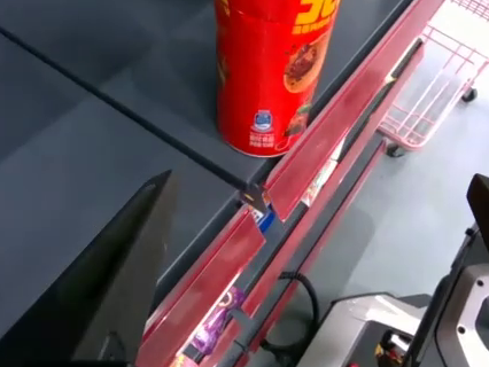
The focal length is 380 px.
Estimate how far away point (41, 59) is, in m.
0.284
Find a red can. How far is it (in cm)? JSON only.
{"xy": [273, 22], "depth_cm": 18.3}
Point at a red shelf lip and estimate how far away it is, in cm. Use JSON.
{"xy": [177, 317], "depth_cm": 21.7}
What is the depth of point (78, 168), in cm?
24.3
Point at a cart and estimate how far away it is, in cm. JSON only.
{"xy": [442, 75], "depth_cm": 168.0}
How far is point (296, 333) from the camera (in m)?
1.079
